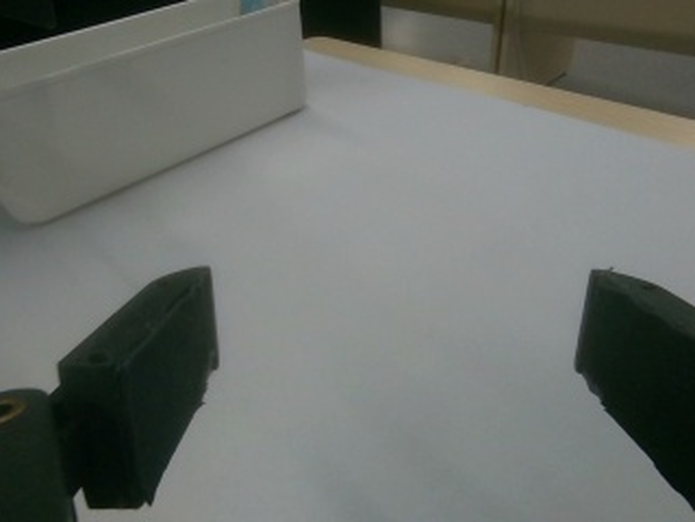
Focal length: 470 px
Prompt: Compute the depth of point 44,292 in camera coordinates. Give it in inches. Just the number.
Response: 11.4

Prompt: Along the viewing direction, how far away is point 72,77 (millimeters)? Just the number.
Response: 310

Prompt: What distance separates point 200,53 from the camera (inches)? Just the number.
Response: 14.1

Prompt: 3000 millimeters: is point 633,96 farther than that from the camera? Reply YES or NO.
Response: NO

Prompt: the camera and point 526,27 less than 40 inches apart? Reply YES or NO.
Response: NO

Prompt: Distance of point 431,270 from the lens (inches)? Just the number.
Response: 10.7

